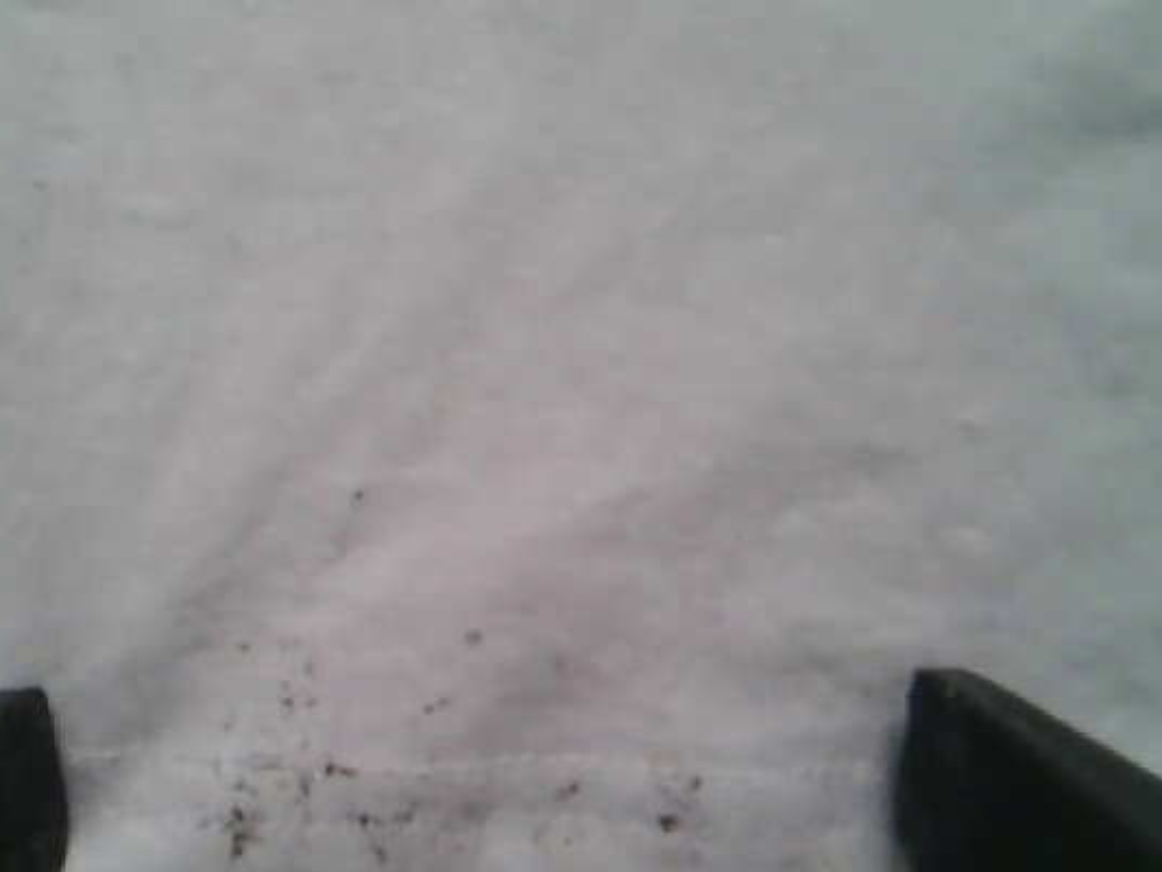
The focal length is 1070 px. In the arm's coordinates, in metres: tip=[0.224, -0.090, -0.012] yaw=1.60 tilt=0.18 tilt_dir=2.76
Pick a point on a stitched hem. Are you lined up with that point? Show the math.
Stitched hem: pixel (489, 840)
Where the gripper would land: (479, 758)
Error right in the picture ≈ 0.002 m
Error up in the picture ≈ -0.008 m
Picture right, in the arm's axes = (cos(yaw), sin(yaw)) = (cos(1.60), sin(1.60)) = (-0.029, 1.000)
Picture up, in the arm's axes = (-sin(yaw), cos(yaw)) = (-1.000, -0.029)
Move = error right · picture right + error up · picture up = 0.002 · (-0.029, 1.000) + (-0.008) · (-1.000, -0.029) = (0.008, 0.002) m
New position = tip + move = (0.224, -0.090) + (0.008, 0.002) = (0.232, -0.088) m
Length of the move = √(0.008² + 0.002²) = 0.008 m
Lined up (within 0.02 m)? 0.008 < 0.02, so yes
